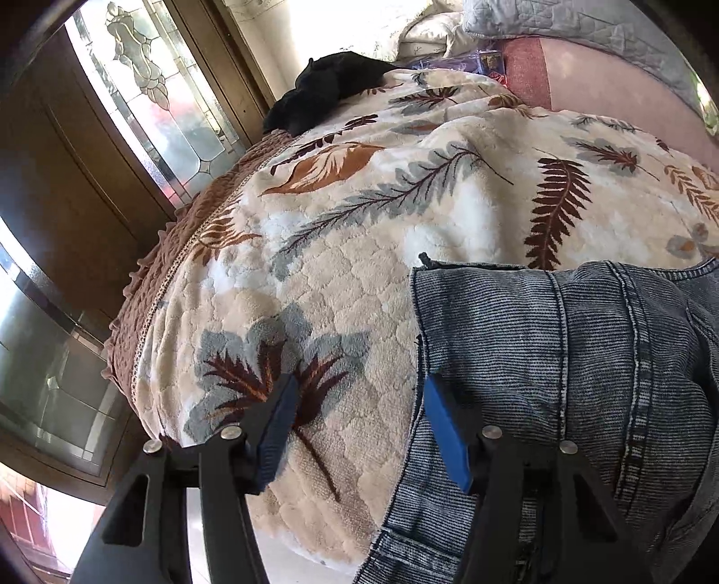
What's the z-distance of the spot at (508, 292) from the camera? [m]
0.100

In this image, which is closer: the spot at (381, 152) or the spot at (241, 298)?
spot at (241, 298)

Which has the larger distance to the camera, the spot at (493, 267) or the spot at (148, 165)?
spot at (148, 165)

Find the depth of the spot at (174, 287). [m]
0.253

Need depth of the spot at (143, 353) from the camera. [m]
0.224

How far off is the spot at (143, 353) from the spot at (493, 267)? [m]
0.316

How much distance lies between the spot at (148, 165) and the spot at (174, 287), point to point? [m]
0.651

